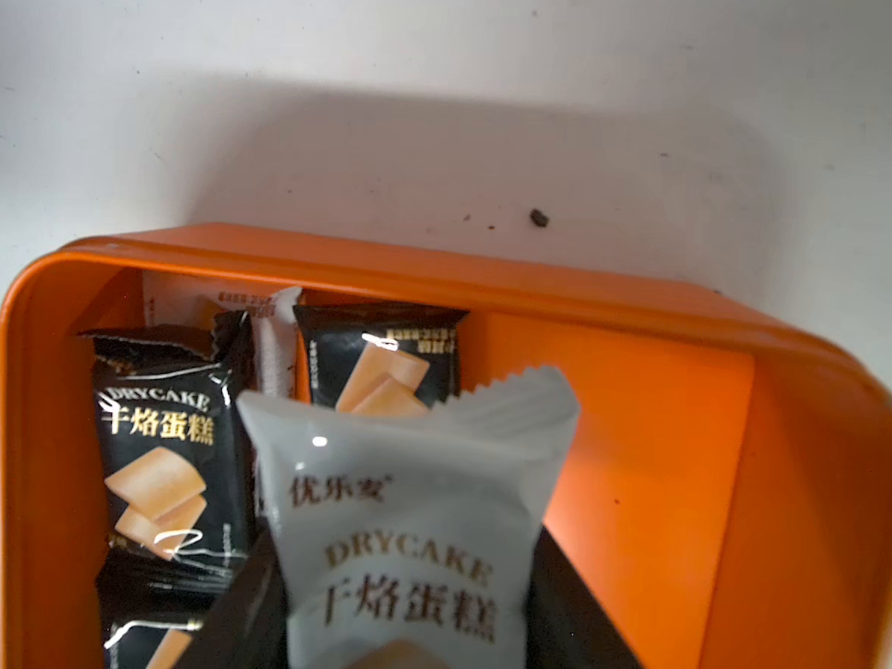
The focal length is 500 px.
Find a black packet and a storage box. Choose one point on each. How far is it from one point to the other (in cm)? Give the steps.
Black packet: at (168, 374), depth ≈ 13.0 cm
Storage box: at (731, 520), depth ≈ 14.8 cm
Difference across the image ≈ 16.4 cm
Depth difference = 14.8 − 13.0 = 1.8 cm
Straight-line distance = √(difference across the image² + depth difference²) = √(16.4² + 1.8²) = 16.5 cm
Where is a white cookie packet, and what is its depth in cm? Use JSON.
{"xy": [392, 648], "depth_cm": 6.5}
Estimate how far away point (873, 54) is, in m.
0.131
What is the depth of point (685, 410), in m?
0.146
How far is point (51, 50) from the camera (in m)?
0.160
